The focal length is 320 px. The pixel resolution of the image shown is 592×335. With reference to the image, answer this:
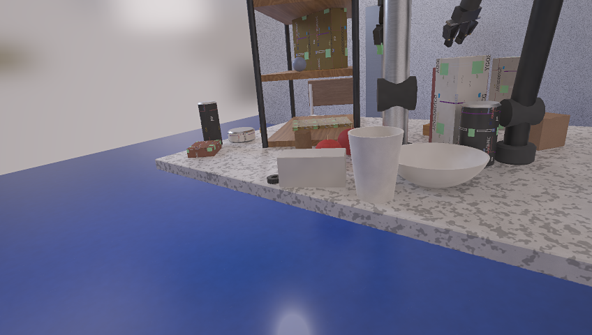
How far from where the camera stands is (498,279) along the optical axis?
1423mm

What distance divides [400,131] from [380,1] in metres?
0.662

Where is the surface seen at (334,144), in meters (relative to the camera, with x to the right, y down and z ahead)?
(0.082, -0.050, 0.670)

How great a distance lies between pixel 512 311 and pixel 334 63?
3.919 feet

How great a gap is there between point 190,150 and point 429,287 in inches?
47.14

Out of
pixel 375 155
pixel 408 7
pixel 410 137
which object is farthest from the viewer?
pixel 410 137

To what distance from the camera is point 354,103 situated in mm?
804

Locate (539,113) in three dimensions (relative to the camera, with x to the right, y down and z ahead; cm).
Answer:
(44.9, -10.0, 58.0)

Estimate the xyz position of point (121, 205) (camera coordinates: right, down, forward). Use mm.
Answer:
(-1433, 312, 2581)

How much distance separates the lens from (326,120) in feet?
3.540

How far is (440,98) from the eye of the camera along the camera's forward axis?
671 millimetres

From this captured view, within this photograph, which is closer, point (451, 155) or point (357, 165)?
point (357, 165)

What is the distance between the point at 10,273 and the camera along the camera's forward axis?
1762 millimetres

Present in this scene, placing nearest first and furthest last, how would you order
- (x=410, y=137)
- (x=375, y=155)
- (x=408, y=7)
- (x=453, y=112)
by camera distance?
(x=375, y=155)
(x=408, y=7)
(x=453, y=112)
(x=410, y=137)

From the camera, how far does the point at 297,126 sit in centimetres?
100.9

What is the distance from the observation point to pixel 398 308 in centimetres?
130.1

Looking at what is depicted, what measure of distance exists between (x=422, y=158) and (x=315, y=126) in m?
0.436

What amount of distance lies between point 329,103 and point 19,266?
2.399 metres

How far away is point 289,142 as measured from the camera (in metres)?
0.877

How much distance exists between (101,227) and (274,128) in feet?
5.791

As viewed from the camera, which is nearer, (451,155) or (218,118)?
(451,155)

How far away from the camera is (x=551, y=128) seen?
674 millimetres
